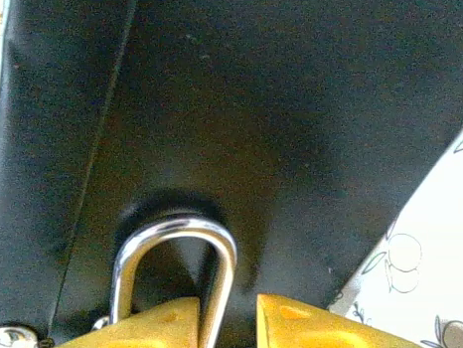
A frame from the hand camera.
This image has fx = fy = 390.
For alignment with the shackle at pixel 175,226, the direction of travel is left.
